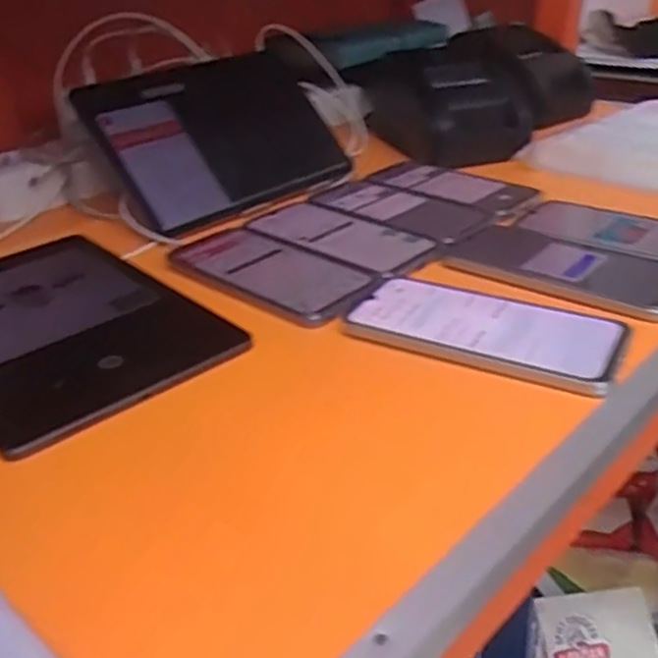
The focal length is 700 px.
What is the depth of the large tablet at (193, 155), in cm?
69.3
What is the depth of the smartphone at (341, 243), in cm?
58.8
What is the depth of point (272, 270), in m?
0.533
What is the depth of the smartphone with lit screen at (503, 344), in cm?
44.4
